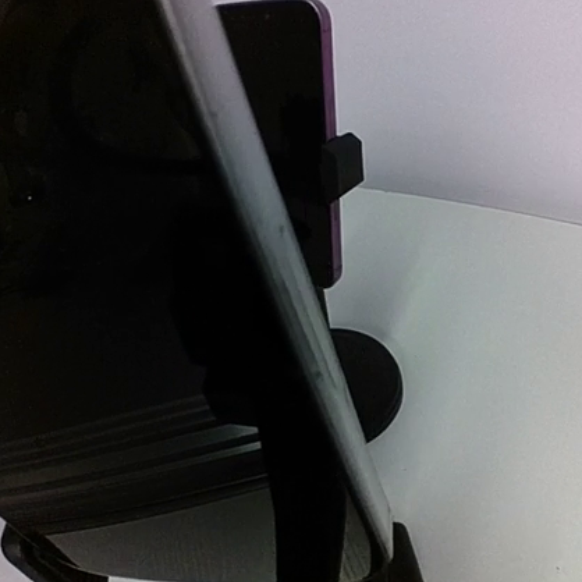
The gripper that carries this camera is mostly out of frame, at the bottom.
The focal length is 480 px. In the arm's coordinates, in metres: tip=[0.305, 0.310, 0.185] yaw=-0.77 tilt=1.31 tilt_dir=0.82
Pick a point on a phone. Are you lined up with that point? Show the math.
Phone: pixel (281, 38)
Going straight down, the gripper lands at: (338, 554)
Gap right in the image ≈ -0.014 m
Gap up in the image ≈ 0.175 m
Image right, in the arm's axes = (cos(yaw), sin(yaw)) = (cos(-0.77), sin(-0.77)) = (0.718, -0.696)
Image up, in the arm's axes = (-sin(yaw), cos(yaw)) = (0.696, 0.718)
Move = gap right * image right + gap up * image up = -0.014 * (0.718, -0.696) + 0.175 * (0.696, 0.718) = (0.112, 0.135) m
Target = tip + move = (0.305, 0.310) + (0.112, 0.135) = (0.417, 0.445) m
Distance to move = sqrt(0.112^2 + 0.135^2) = 0.175 m
Lined up (within 0.02 m)? 0.175 >= 0.02, so no
